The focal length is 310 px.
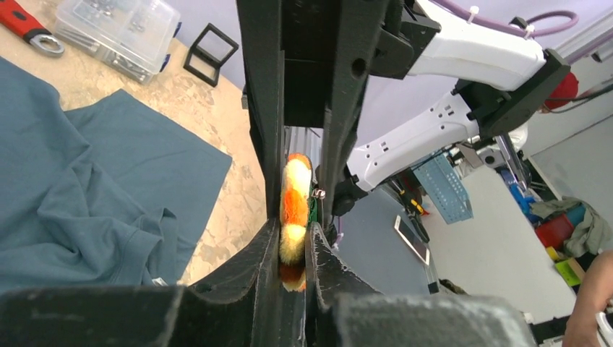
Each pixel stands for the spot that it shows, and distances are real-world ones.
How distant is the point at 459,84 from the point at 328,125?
14.63 inches

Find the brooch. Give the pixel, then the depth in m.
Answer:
(295, 210), 0.128 m

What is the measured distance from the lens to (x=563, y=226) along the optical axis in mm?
2248

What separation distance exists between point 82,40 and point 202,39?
235mm

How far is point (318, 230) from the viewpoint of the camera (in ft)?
0.414

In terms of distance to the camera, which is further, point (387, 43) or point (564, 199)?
point (564, 199)

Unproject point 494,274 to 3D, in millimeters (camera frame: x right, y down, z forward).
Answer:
(1392, 754, 2342)

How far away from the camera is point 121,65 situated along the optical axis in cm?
46.4

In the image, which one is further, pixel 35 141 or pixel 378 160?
pixel 378 160

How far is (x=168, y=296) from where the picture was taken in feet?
0.106

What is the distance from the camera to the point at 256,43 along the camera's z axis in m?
0.147

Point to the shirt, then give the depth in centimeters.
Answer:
[65,195], 31.3 centimeters

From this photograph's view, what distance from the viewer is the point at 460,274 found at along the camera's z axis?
2.495m

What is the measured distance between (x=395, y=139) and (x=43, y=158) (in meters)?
0.444

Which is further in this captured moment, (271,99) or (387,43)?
(387,43)

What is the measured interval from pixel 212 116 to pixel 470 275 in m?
2.522

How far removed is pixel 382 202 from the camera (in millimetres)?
920

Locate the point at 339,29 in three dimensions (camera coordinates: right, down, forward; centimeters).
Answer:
(1.4, -6.9, 14.7)

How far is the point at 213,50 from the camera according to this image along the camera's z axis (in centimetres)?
64.2
